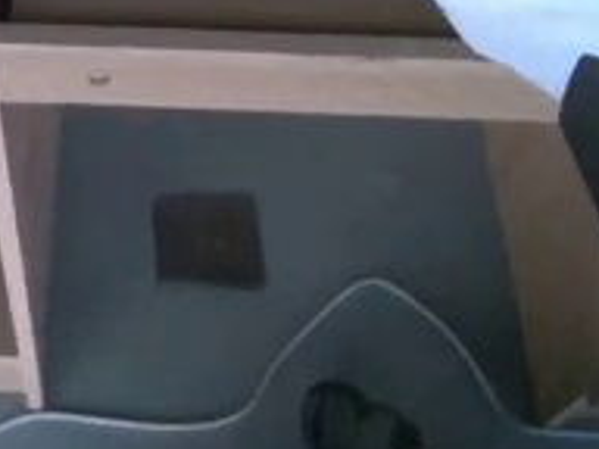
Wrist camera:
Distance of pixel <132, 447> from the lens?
I'd estimate 1012 mm.
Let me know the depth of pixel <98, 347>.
Depth: 1051 mm.
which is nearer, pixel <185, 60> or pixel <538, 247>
It looks like pixel <185, 60> is nearer.
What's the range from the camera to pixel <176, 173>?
Close to 1159 mm.
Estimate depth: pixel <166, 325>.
I'd say 1076 mm.
